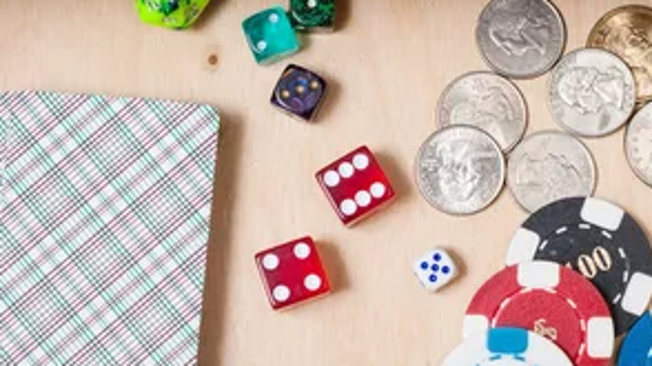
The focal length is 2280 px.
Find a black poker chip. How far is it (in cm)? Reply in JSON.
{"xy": [593, 251], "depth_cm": 59.9}
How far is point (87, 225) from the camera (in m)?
0.59
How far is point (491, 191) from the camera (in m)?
0.60
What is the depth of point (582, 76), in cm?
60.2
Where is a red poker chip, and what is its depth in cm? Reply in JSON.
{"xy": [548, 313], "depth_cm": 59.7}
